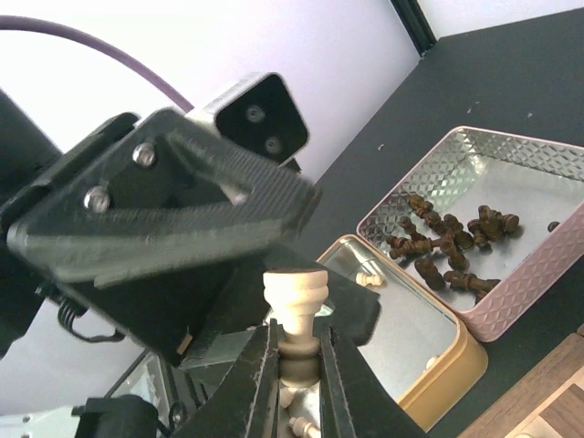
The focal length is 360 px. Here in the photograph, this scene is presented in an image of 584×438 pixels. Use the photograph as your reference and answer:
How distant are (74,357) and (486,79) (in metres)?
0.789

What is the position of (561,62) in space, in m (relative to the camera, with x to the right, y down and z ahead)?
(0.334, -0.193, 0.432)

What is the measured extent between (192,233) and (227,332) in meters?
0.069

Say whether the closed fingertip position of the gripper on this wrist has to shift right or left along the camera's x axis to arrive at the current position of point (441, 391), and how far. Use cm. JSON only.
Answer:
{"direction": "right", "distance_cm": 11.1}

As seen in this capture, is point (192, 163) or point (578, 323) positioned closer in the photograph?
point (192, 163)

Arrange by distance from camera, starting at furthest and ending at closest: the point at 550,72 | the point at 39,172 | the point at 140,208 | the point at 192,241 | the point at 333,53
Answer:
1. the point at 333,53
2. the point at 550,72
3. the point at 39,172
4. the point at 140,208
5. the point at 192,241

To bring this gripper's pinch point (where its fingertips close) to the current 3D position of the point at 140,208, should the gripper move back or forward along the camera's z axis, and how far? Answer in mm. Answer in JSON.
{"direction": "forward", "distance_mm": 18}

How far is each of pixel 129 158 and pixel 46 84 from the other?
50.1 cm

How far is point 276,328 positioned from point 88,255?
5.4cm

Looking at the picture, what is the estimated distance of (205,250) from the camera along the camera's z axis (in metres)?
0.087

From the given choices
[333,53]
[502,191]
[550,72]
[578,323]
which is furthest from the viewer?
[333,53]

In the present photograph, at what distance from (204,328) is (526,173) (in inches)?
14.20

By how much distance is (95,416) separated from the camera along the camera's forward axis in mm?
322

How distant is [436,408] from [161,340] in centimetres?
23.2

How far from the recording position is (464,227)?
1.220 feet

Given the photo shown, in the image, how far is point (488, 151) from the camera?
15.59 inches

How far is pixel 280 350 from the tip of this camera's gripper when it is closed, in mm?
18

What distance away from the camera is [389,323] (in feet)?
1.175

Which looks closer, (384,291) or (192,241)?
(192,241)

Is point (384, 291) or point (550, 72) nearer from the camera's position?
point (384, 291)

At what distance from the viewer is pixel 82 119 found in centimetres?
51.9

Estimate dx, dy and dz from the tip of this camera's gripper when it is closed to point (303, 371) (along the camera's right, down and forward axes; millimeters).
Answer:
(1, 0, -18)

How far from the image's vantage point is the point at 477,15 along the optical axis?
61.9cm

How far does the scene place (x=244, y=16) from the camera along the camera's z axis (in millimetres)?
577

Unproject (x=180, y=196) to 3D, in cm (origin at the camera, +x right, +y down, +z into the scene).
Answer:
(-4.1, -0.9, 13.7)

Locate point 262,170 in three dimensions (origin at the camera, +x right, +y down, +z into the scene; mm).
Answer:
(-7, -13, 93)

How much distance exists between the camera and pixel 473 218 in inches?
14.58
